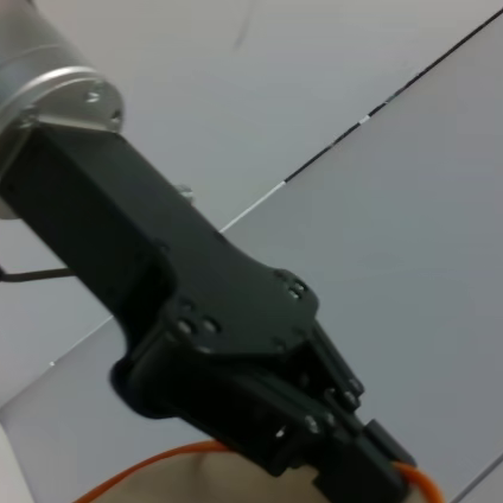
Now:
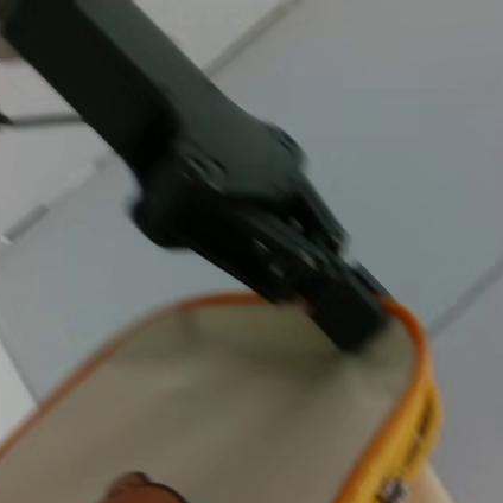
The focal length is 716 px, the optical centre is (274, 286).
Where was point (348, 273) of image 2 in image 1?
[361, 436]
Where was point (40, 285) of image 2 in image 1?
[69, 417]
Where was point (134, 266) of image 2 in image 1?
hidden
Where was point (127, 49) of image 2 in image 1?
[122, 204]
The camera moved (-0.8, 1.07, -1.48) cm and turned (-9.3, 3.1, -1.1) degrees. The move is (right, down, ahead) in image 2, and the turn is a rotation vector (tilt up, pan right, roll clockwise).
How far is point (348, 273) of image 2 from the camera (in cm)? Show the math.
In image 1: (361, 436)
Lens distortion: small
Corrected for the turn = (361, 436) rotated by (9.3, -3.1, 1.1) degrees = (319, 318)
Disparity in y = 318 - 273 = 45 px
Pixels from centre = 318 - 286 = 32 px
Depth = (focal length × move down - pixels from centre × move ahead) / disparity = (716 × 1.07 - 32 × (-1.48)) / 45 = (766.12 - (-47.36)) / 45 = 813.48 / 45 = 18.1 cm
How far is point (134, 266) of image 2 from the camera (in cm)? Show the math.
In image 1: hidden, so can't triangulate
Depth by eye ≈ 70.0 cm
